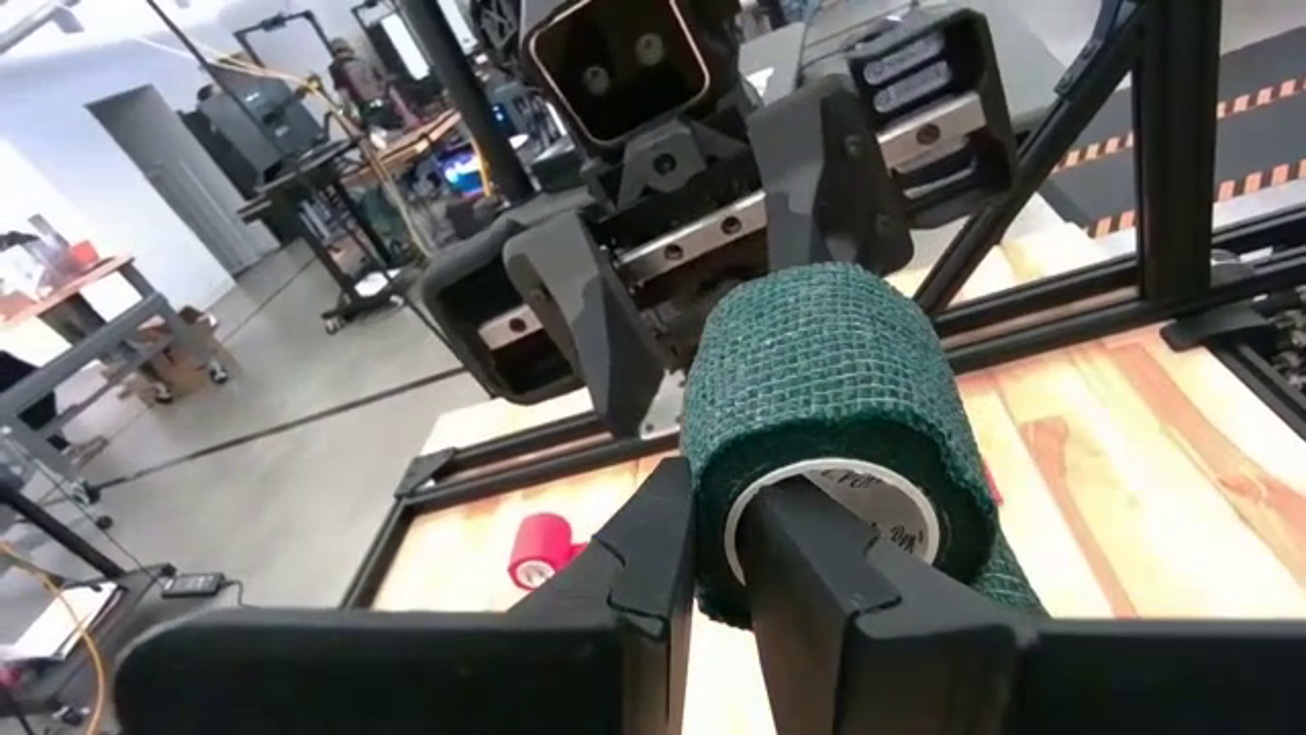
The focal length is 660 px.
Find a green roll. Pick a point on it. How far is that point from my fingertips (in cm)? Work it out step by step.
Where the fingertips would meet: pixel (718, 490), depth ~ 11.0 cm
Green roll: pixel (823, 401), depth ~ 9.4 cm
Forward = object depth - fingertip depth = 9.4 - 11.0 = -1.6 cm
Right of the fingertips ~ 1.3 cm
Down from the fingertips ~ -1.5 cm
Total distance = sqrt(forward**2 + right**2 + down**2) = sqrt((-1.6)**2 + 1.3**2 + (-1.5)**2) = 2.5 cm
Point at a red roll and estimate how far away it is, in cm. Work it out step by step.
Pixel: (541, 548)
Opposite edges: (510, 577), (566, 521)
Size in the image = sqrt((566 - 510)**2 + (577 - 521)**2) = 79 px
Actual size ~ 6.4 cm
Distance = focal length * actual size / size in the image = 660 * 6.4 / 79 = 53.5 cm
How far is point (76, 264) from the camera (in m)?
3.980
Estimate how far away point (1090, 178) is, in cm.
194.3
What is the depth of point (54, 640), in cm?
226.1
